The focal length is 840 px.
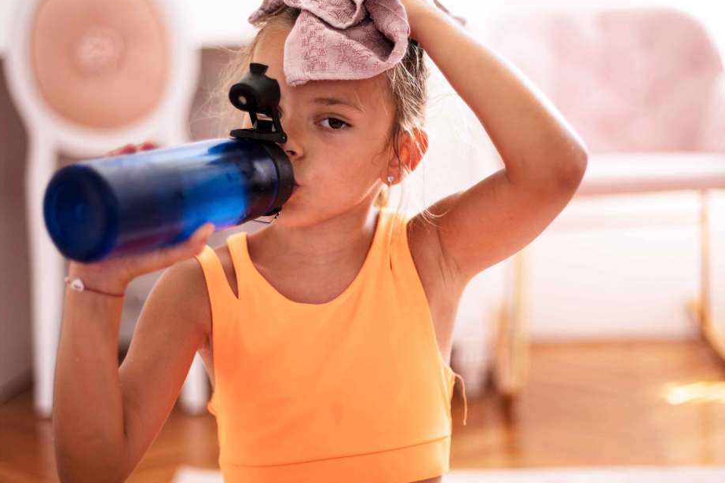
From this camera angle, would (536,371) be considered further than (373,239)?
Yes

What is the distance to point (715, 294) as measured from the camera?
2.14m

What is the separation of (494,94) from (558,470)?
868mm

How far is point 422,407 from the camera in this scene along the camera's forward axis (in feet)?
2.47

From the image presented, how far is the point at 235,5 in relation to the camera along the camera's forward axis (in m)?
2.25

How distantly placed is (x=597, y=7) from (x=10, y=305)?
4.99ft

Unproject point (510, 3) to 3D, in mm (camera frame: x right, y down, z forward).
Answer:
(358, -574, 2019)

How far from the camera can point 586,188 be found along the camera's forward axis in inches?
60.3

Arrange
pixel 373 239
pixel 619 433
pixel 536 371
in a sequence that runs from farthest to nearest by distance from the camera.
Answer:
1. pixel 536 371
2. pixel 619 433
3. pixel 373 239

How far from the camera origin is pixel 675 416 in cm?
158

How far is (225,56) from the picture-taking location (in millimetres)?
1865

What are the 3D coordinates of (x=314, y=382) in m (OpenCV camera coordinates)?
(-0.04, 0.12, 0.73)

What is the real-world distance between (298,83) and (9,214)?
141 centimetres

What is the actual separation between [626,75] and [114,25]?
45.9 inches

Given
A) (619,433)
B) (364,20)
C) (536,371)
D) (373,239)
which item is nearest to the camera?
(364,20)

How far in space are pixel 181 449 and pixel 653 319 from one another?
4.10 ft

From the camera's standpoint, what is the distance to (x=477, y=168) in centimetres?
161

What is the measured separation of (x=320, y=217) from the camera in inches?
28.1

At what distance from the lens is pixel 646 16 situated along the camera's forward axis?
77.3 inches

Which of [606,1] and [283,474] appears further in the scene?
[606,1]

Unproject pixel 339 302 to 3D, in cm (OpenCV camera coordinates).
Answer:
(-2, 5, 74)

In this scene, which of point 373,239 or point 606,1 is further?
point 606,1

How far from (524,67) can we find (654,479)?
983 millimetres
